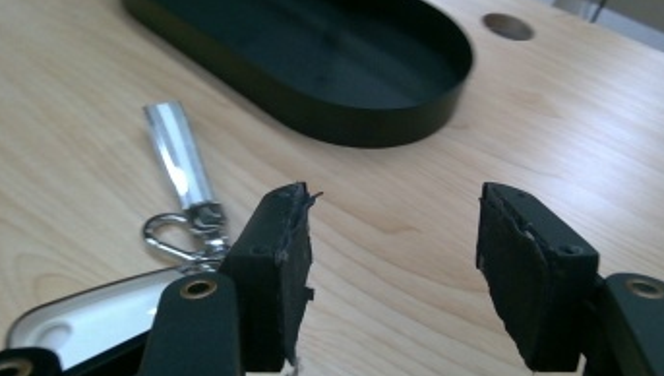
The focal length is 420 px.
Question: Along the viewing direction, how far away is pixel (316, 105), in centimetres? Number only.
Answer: 22.9

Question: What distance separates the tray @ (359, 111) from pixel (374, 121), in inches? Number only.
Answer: 0.4

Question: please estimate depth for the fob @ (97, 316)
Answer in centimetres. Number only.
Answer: 16.2

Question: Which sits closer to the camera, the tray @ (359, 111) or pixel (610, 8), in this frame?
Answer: tray @ (359, 111)

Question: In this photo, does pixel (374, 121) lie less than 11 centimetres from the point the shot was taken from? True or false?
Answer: false

